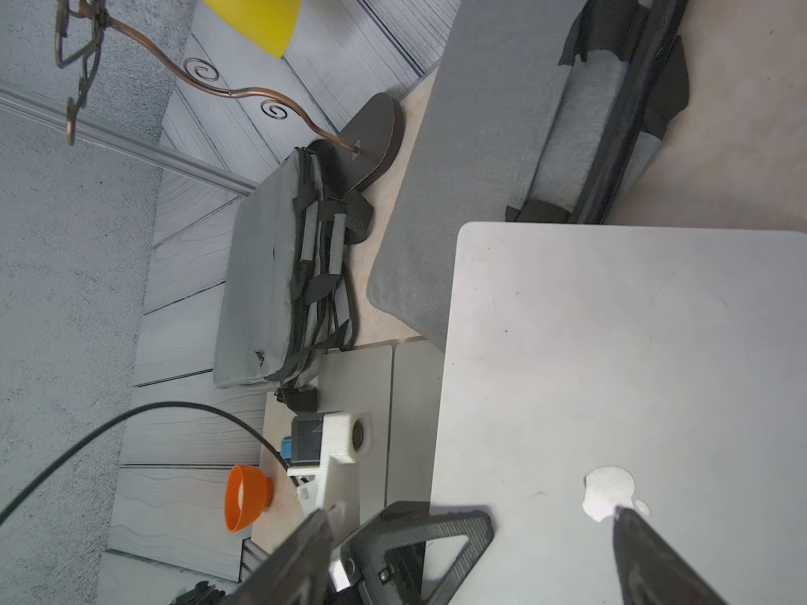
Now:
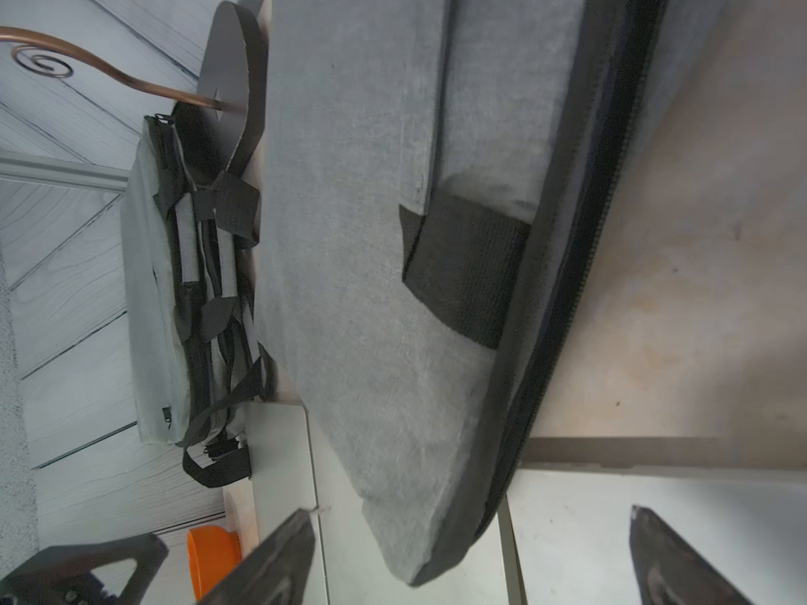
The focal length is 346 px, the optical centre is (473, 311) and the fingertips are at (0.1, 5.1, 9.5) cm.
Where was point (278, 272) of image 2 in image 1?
[401, 251]
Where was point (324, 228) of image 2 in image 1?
[449, 223]
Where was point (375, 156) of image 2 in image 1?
[494, 186]
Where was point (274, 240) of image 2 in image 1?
[401, 232]
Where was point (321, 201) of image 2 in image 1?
[449, 208]
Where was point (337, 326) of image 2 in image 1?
[450, 276]
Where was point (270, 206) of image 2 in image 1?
[400, 213]
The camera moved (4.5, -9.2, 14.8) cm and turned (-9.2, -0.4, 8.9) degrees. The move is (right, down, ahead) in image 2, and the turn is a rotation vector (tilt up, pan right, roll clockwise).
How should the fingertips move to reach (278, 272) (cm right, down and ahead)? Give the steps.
Same point in image 1: (401, 251)
Lens distortion: small
Corrected for the turn = (401, 251) rotated by (9.2, 0.4, -8.9) degrees = (388, 204)
Parallax in x = 388 - 278 = 110 px
Pixels from centre = 388 - 473 = -85 px
Depth = (focal length × move right - pixels from centre × move ahead) / parallax = (346 × 4.5 - (-85) × 14.8) / 110 = (1557 - (-1258)) / 110 = 2815 / 110 = 25.6 cm
Right of the camera ≈ -14.5 cm
Down from the camera ≈ -2.7 cm
From the fingertips = (right, down, depth) - fingertips = (-14.5, -2.7, 25.6) - (0.1, 5.1, 9.5) = (-14.6, -7.8, 16.1) cm
Would the fingertips close on that exact spot? no
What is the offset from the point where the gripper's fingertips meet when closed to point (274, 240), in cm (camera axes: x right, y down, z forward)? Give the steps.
Same point in image 1: (401, 232)
Lens distortion: small
Corrected for the turn = (401, 232) rotated by (9.2, 0.4, -8.9) degrees = (384, 184)
Parallax in x = 384 - 274 = 110 px
Pixels from centre = 384 - 473 = -89 px
Depth = (focal length × move right - pixels from centre × move ahead) / parallax = (346 × 4.5 - (-89) × 14.8) / 110 = (1557 - (-1317.2)) / 110 = 2874.2 / 110 = 26.1 cm
Right of the camera ≈ -15.0 cm
Down from the camera ≈ -5.1 cm
From the fingertips = (right, down, depth) - fingertips = (-15.0, -5.1, 26.1) - (0.1, 5.1, 9.5) = (-15.1, -10.2, 16.6) cm
Would the fingertips close on that exact spot? no
